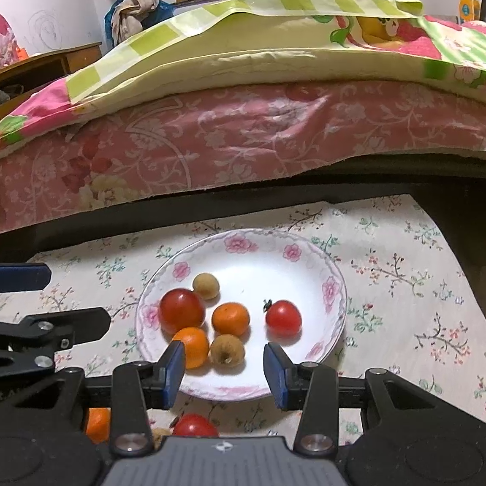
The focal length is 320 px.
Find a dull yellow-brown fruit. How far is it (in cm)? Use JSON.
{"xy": [228, 351], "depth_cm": 23.2}
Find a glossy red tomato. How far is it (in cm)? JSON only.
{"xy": [191, 425], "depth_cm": 19.9}
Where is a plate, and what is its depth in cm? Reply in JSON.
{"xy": [256, 265], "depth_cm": 31.2}
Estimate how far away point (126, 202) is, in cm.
37.3
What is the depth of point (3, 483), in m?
0.04
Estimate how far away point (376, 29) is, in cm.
36.5
